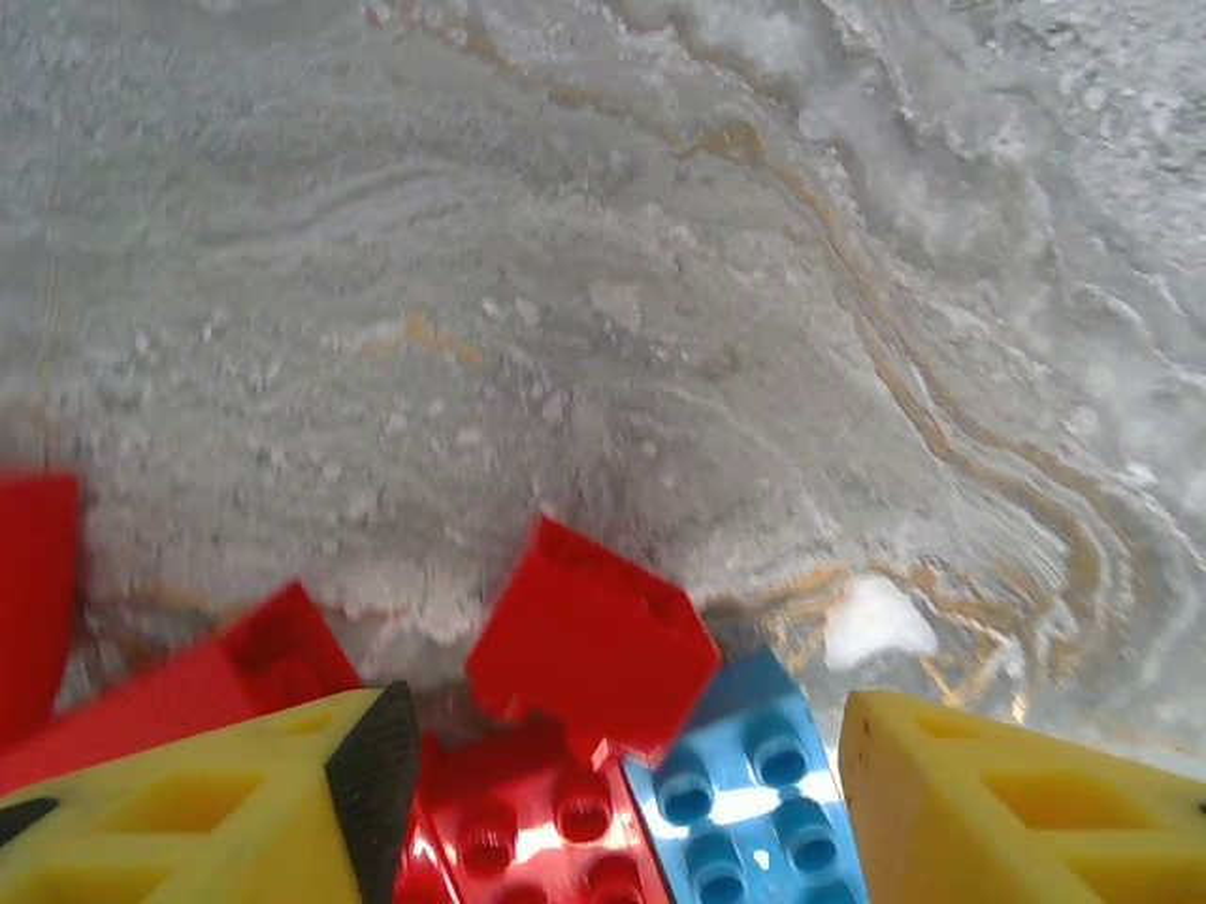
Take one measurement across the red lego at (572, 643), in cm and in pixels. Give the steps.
Real size ~ 3.1 cm
Edge pixels: (498, 604), (691, 705)
Size in the image = sqrt((691 - 498)**2 + (705 - 604)**2) = 218 px
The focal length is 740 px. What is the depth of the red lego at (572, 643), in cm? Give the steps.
Distance from the camera = focal length * real size / size in the image = 740 * 3.1 / 218 = 10.5 cm
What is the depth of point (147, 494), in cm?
12.7
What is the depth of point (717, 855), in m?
0.118
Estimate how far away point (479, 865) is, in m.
0.116
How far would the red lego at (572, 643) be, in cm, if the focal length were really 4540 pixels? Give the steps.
Distance from the camera = focal length * real size / size in the image = 4540 * 3.1 / 218 = 64.6 cm
